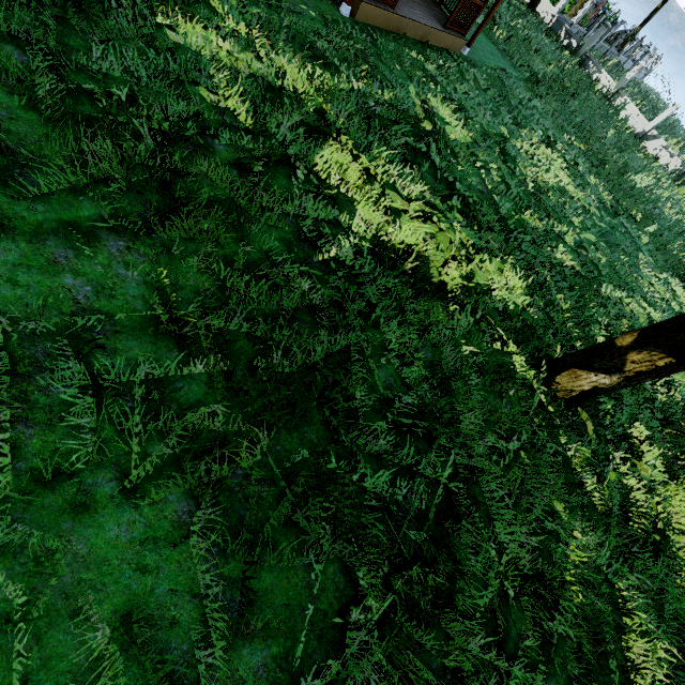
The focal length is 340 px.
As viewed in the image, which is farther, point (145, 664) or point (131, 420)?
point (131, 420)

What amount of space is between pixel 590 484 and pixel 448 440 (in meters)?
2.88

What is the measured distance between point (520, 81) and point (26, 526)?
18.7 metres

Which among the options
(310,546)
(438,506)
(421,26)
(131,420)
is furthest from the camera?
(421,26)

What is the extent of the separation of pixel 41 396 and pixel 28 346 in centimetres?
44

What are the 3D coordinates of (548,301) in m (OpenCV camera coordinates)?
(4.25, -0.85, 7.06)

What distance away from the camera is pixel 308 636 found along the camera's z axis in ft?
9.21

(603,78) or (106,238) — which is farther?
(603,78)

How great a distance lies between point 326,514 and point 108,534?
1705mm

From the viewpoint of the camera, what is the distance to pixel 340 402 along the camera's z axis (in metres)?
3.86

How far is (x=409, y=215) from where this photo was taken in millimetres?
6078

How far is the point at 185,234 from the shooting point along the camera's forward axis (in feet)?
12.5

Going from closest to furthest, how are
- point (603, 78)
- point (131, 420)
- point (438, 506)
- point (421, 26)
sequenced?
1. point (131, 420)
2. point (438, 506)
3. point (421, 26)
4. point (603, 78)

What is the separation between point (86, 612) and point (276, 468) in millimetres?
1563

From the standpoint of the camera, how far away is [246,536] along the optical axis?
2.86 m

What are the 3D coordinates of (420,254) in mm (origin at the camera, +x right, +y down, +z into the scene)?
(1258, -1432, 5555)

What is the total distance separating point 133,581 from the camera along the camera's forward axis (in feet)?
8.06

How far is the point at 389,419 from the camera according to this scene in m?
4.01

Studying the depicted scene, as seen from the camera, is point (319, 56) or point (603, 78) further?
point (603, 78)

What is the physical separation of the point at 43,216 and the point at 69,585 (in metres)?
3.11

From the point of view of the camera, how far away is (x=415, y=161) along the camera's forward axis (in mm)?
7027

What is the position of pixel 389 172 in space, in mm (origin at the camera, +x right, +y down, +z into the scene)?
(838, -3055, 6168)

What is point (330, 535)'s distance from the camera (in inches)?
121
